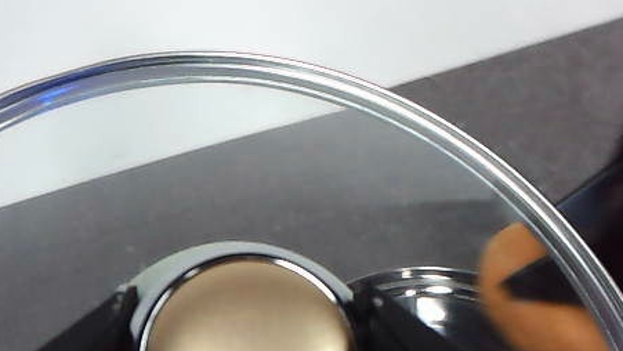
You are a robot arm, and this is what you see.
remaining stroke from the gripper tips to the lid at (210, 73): 3 inches
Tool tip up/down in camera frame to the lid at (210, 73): Up
